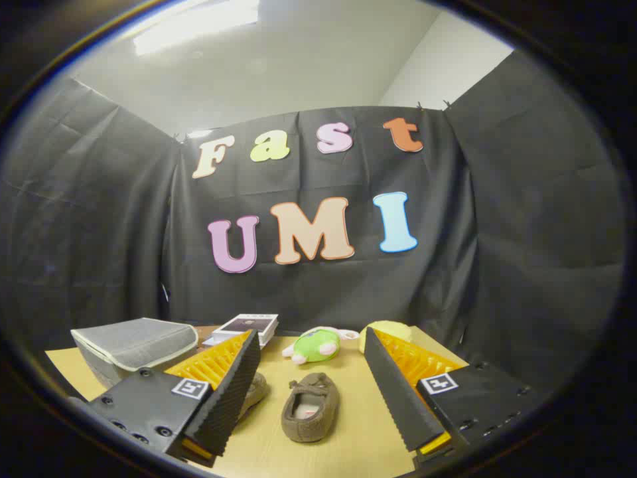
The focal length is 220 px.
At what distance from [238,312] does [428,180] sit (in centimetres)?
120.5

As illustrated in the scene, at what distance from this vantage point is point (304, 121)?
42.94 inches

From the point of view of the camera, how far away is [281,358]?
21.67 inches

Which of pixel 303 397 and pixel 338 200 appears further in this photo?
pixel 338 200

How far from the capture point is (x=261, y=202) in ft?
3.43

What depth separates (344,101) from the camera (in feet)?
4.41

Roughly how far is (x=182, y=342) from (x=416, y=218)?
1.00m

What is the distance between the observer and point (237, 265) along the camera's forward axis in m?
1.02

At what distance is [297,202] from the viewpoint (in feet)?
3.35

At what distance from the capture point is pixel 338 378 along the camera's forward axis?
0.44 meters

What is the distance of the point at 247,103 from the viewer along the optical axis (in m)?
1.15

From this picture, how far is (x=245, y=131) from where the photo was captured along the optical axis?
1133 mm

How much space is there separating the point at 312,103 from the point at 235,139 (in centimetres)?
62.6

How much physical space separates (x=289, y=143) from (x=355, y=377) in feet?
3.97

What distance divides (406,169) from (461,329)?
0.94 metres

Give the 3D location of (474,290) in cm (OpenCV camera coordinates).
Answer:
(73.3, 26.5, 79.9)

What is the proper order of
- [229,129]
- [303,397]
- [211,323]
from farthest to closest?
[229,129], [211,323], [303,397]

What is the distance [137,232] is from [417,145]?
5.249 ft

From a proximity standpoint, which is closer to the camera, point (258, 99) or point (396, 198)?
point (396, 198)

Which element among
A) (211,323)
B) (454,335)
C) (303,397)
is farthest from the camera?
(211,323)

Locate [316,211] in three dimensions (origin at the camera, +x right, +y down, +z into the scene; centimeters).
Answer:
(-0.7, -14.7, 100.4)

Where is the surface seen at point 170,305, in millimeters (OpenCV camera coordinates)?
(-857, 430, 996)

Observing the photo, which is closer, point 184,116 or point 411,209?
point 411,209
